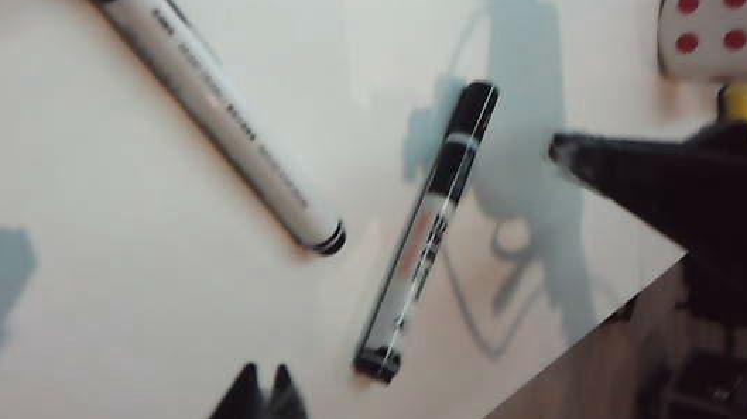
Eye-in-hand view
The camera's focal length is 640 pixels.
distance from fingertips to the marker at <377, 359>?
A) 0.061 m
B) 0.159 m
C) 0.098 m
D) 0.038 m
B
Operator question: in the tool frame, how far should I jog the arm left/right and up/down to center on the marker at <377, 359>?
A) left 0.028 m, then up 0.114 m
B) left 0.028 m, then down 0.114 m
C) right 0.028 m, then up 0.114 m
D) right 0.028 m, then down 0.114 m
D
